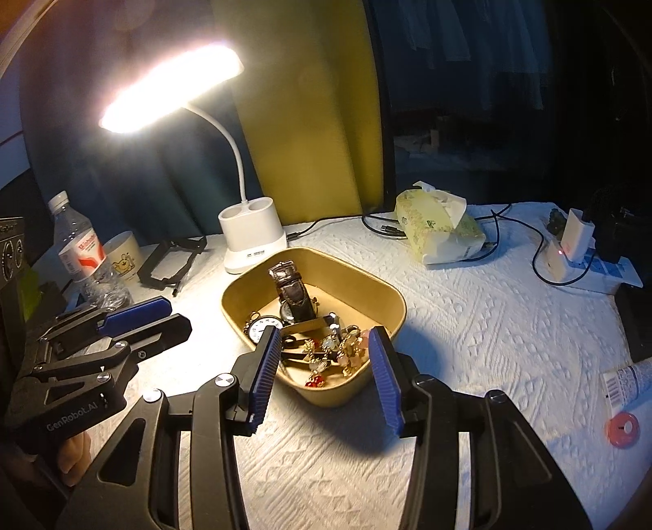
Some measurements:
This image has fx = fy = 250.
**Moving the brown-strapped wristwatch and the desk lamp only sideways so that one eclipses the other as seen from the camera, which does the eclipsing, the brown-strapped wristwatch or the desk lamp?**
the brown-strapped wristwatch

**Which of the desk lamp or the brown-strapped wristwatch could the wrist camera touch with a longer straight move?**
the desk lamp

